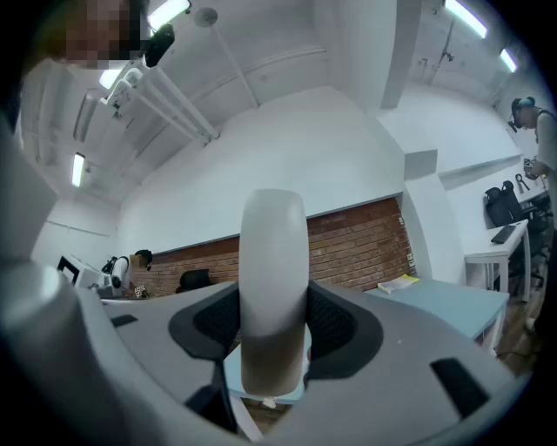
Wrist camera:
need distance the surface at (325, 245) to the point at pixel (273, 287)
~101 cm
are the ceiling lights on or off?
they're on
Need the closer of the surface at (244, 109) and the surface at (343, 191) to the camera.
the surface at (343, 191)
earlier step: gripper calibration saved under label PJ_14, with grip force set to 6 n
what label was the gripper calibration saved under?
PJ_14
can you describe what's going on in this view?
it's a wide fisheye view of a big white room with a high ceiling, tube lights and a strip of brick wall. a rounded white object is right in front of the camera between dark gripper parts, with pale blue tabletops behind it. someone wearing gear on their head stands over at the right edge.
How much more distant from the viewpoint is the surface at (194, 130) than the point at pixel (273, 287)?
~128 cm
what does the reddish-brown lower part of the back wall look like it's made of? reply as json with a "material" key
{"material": "brick"}
